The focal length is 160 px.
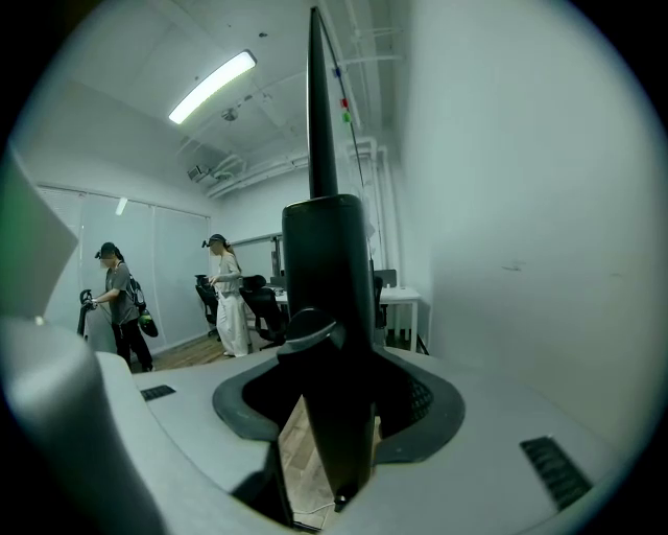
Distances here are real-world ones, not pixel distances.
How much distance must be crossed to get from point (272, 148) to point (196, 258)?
260.1cm

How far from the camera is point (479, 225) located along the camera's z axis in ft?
2.094

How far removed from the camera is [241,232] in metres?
2.875

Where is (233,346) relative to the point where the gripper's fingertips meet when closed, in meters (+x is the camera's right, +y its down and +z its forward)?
(-1.346, 0.976, 1.630)

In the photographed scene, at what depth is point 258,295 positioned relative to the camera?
5.294ft

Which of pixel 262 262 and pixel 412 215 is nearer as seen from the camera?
pixel 412 215

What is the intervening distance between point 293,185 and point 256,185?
91.1 cm

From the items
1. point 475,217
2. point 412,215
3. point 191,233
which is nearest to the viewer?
point 475,217

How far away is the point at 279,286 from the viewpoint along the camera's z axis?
8.611ft

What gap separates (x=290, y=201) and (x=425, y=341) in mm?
2932

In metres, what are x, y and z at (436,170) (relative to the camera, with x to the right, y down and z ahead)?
(0.812, -0.786, 1.029)

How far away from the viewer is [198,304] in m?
2.424

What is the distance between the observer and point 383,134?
2.191 m

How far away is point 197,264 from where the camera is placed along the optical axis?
8.212ft

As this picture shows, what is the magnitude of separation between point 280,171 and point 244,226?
1.288m

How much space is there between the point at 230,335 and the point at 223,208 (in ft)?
9.315

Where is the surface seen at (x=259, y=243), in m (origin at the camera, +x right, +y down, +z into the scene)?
(-1.490, -0.469, 2.867)

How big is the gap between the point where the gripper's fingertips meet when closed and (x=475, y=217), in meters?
0.996

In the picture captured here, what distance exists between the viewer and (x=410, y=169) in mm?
1716

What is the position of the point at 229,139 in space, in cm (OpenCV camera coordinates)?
(-203.7, -244.9, 215.7)

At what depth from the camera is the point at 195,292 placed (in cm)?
240.1

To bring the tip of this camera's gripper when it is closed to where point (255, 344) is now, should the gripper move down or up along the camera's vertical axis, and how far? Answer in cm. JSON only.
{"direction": "down", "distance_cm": 115.6}

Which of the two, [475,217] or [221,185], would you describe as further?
[221,185]

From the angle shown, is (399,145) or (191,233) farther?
(191,233)

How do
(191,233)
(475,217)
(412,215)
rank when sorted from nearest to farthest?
1. (475,217)
2. (412,215)
3. (191,233)

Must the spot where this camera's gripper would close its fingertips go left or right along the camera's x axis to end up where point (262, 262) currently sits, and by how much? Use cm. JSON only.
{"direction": "left", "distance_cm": 140.7}

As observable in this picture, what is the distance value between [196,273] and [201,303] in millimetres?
597
